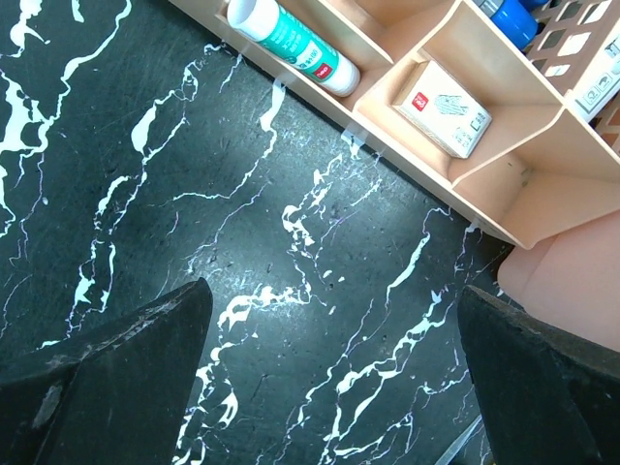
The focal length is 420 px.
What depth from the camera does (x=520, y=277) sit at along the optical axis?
0.972 ft

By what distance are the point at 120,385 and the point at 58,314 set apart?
0.196 m

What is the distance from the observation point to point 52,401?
2.78 inches

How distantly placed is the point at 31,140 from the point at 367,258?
8.30 inches

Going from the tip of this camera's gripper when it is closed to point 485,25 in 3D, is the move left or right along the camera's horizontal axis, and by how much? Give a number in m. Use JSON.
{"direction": "right", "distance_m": 0.072}

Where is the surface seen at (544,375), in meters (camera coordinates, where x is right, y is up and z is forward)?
(0.048, -0.029, 0.081)

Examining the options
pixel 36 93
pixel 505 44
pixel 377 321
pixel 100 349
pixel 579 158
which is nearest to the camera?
pixel 100 349

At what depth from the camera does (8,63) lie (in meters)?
0.219

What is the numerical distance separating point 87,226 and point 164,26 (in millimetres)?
119

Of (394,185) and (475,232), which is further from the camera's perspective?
(475,232)

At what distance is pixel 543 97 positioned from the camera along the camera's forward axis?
20.9 centimetres

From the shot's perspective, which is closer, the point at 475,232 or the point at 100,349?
the point at 100,349

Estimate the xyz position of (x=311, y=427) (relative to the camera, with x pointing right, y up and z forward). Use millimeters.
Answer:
(2, -151, 321)

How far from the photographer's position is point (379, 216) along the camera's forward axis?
0.956ft

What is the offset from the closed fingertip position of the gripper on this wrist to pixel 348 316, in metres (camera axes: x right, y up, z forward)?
(0.020, -0.041, 0.156)

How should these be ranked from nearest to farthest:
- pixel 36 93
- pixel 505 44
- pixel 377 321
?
pixel 505 44
pixel 36 93
pixel 377 321

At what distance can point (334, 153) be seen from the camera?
27.2cm

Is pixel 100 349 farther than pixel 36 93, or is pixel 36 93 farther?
pixel 36 93

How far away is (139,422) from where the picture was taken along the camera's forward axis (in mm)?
100

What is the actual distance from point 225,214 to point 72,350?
180mm

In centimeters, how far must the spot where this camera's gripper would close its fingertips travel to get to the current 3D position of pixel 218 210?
13.5

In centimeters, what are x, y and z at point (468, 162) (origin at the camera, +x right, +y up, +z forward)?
(9.7, 4.3, 25.0)

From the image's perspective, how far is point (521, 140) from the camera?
0.718ft

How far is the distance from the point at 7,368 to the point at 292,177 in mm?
204

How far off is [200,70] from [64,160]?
89 millimetres

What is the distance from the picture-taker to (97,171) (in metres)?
0.241

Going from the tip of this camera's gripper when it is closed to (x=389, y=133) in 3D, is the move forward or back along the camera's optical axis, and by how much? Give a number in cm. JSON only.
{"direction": "forward", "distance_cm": 9.8}
